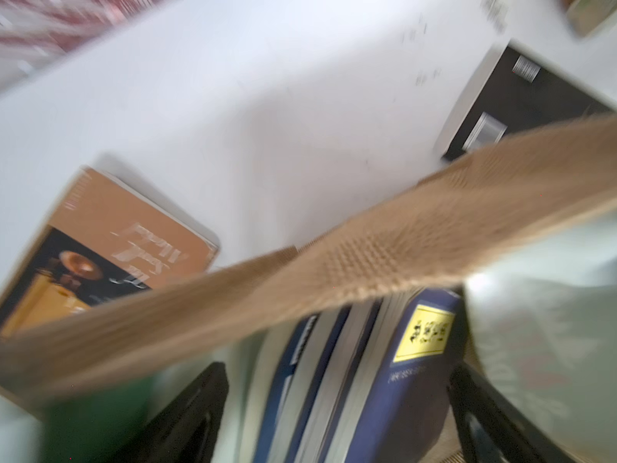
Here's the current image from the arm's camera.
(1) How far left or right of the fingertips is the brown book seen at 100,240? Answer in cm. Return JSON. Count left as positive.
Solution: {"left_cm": 23.7}
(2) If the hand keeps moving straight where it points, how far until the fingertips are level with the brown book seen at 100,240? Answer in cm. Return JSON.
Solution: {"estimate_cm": 16.4}
